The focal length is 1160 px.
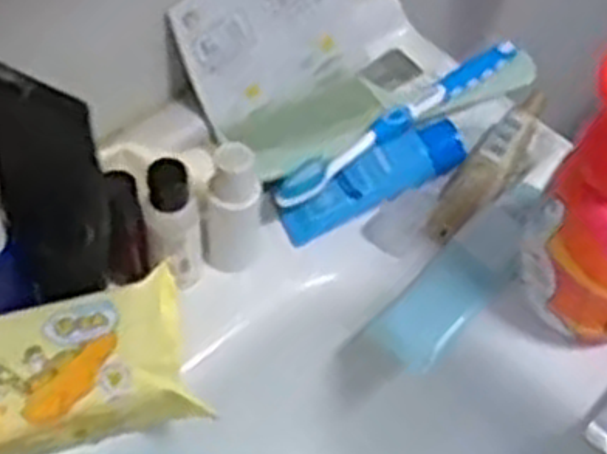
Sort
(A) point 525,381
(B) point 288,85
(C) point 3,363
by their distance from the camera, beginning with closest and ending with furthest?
(C) point 3,363 < (A) point 525,381 < (B) point 288,85

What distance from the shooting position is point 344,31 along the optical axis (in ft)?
2.239

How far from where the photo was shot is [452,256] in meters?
0.613

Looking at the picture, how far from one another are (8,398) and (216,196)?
13.7 cm

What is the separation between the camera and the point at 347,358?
0.619 meters

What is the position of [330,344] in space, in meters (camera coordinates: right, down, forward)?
(0.014, 0.063, 0.619)

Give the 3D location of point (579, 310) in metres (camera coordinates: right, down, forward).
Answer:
(0.133, 0.040, 0.556)

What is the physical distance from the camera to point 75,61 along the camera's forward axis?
0.619 meters

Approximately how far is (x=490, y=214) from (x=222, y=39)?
0.559ft

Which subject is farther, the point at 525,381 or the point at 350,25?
the point at 350,25

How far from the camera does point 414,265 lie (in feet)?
2.020

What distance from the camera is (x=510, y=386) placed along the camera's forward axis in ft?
1.986

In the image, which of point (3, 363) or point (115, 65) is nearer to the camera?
point (3, 363)

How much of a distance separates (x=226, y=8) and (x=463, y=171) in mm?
154

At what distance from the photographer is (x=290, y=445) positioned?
2.022 feet

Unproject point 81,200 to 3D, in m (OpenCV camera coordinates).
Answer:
(-0.098, -0.012, 0.514)

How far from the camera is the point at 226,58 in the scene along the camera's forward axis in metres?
0.633

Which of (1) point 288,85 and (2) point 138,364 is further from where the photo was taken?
(1) point 288,85

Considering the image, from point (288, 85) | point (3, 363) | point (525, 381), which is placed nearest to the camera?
point (3, 363)

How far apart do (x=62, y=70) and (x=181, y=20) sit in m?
0.070

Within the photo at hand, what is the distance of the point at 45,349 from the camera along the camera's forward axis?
528 millimetres

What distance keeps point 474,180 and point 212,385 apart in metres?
0.178

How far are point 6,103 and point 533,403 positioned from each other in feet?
1.003
